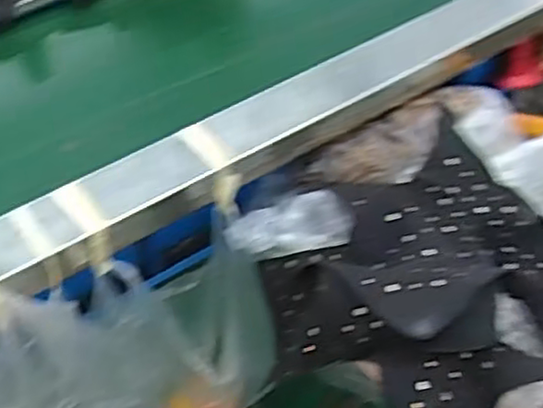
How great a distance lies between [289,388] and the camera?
1295 millimetres

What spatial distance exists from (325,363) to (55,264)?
1.092 ft

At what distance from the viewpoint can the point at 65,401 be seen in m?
0.784

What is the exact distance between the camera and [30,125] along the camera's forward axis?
111.0 centimetres

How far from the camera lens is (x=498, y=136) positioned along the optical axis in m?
0.979

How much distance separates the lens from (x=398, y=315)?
750mm

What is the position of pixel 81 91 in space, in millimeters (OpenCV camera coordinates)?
(-339, -200, 1205)

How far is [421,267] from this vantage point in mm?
809

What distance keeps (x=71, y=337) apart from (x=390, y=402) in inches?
14.14

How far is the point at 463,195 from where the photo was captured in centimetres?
94.8

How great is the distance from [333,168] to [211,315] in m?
0.266

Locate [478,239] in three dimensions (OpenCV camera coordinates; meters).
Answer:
(0.253, 0.046, 0.927)

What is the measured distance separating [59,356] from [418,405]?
391mm

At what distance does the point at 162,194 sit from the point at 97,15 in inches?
19.13

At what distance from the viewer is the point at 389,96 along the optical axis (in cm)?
98.1

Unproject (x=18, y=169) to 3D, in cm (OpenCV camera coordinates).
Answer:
(-39.7, -5.4, 104.7)

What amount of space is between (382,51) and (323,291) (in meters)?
0.401

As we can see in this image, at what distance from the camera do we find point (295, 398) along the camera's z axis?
1289 millimetres
